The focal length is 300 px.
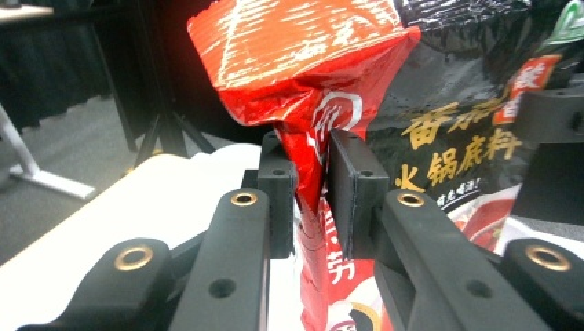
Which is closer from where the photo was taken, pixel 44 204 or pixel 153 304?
pixel 153 304

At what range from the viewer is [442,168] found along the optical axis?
0.491ft

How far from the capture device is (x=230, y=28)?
93mm

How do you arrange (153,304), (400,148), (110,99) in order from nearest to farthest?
(153,304), (400,148), (110,99)

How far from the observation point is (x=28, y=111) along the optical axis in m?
1.778

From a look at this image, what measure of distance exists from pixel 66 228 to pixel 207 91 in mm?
1096

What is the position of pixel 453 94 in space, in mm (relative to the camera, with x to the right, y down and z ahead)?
(69, -30, 127)

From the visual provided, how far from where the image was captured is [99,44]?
1.051m

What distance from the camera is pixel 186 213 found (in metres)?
0.339

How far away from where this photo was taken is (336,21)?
94mm

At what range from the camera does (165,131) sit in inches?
54.93

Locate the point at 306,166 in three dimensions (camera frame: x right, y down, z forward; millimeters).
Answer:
(5, 0, 98)

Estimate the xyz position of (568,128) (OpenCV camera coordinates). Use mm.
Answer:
(120, -16, 129)

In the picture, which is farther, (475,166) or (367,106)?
(475,166)

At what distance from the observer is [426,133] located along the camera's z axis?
5.48 inches

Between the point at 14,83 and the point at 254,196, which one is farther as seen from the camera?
the point at 14,83

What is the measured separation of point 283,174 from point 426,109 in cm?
8.1

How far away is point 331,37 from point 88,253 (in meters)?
0.315

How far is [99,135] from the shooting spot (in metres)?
1.763

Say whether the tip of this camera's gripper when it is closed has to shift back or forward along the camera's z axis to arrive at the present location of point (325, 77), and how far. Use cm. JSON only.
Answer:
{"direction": "back", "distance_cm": 1.9}

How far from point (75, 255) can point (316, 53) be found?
12.67 inches

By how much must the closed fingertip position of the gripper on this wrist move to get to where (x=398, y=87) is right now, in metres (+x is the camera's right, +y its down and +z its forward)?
(0.038, -0.027, 0.013)

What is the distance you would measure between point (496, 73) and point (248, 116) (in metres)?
0.107

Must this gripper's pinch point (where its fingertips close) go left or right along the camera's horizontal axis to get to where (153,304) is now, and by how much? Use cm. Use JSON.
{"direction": "left", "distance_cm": 2.9}

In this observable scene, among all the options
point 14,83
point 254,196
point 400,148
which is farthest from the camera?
point 14,83

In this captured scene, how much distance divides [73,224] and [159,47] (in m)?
1.069

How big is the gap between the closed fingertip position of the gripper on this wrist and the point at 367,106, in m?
0.029
